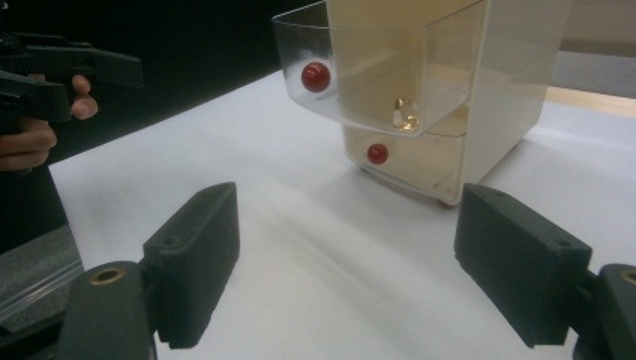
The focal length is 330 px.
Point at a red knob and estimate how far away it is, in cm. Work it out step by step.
Location: (315, 75)
Endpoints: (315, 62), (315, 92)
Span in the image = 92 - 62 = 30 px
Physical span ~ 1.7 cm
Distance from the camera = focal length * physical span / span in the image = 330 * 1.7 / 30 = 18.7 cm
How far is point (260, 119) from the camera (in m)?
0.48
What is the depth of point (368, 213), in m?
0.29
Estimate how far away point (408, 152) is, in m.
0.25
